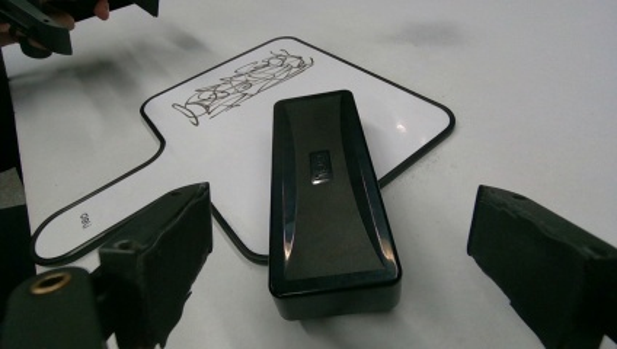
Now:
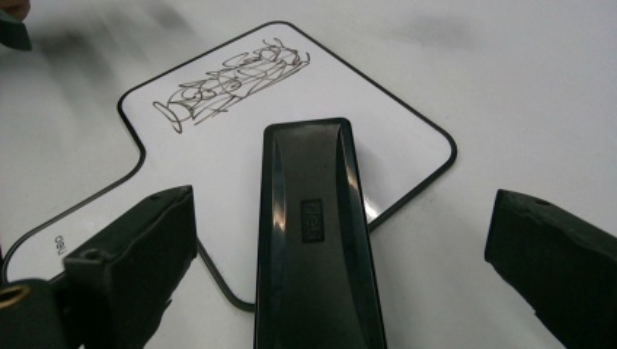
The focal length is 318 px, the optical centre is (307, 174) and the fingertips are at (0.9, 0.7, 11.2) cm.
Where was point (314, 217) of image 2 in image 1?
[322, 164]
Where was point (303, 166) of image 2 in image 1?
[310, 127]
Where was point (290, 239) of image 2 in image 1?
[300, 182]
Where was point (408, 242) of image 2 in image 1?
[415, 196]
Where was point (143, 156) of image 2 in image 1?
[162, 145]
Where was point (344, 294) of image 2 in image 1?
[354, 219]
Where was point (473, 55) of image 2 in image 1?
[464, 49]
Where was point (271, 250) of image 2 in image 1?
[282, 195]
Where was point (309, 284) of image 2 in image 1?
[320, 214]
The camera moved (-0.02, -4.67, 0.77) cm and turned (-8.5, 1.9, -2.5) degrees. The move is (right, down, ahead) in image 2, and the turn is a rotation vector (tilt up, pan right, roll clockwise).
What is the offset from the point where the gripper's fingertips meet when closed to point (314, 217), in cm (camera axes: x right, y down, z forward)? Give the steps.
Match in image 1: (322, 164)
Lens distortion: small
Without the rotation = (322, 164) rotated by (8.5, -1.9, 2.5) degrees = (313, 117)
Disparity in y = 117 - 217 = -100 px
Pixels from centre = 117 - 174 = -57 px
Depth = (focal length × move down - pixels from centre × move ahead) / disparity = (318 × (-4.67) - (-57) × 0.77) / (-100) = (-1485.06 - (-43.89)) / (-100) = -1441.17 / (-100) = 14.4 cm
Right of the camera = (x - centre x) × depth / focal length = (314 - 307) × 14.4 / 318 = 0.3 cm
Down from the camera = (y - centre y) × depth / focal length = (217 - 174) × 14.4 / 318 = 1.9 cm
From the fingertips = (right, down, depth) - fingertips = (0.3, 1.9, 14.4) - (0.9, 0.7, 11.2) = (-0.6, 1.2, 3.2) cm
Between the fingers? no
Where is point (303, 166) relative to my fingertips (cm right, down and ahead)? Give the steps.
Match in image 1: (310, 127)
Lens distortion: small
Without the rotation = (310, 127) rotated by (8.5, -1.9, 2.5) degrees = (303, 77)
Disparity in y = 77 - 166 = -89 px
Pixels from centre = 77 - 174 = -97 px
Depth = (focal length × move down - pixels from centre × move ahead) / disparity = (318 × (-4.67) - (-97) × 0.77) / (-89) = (-1485.06 - (-74.69)) / (-89) = -1410.37 / (-89) = 15.8 cm
Right of the camera = (x - centre x) × depth / focal length = (303 - 307) × 15.8 / 318 = -0.2 cm
Down from the camera = (y - centre y) × depth / focal length = (166 - 174) × 15.8 / 318 = -0.4 cm
From the fingertips = (right, down, depth) - fingertips = (-0.2, -0.4, 15.8) - (0.9, 0.7, 11.2) = (-1.1, -1.1, 4.6) cm
Between the fingers? no
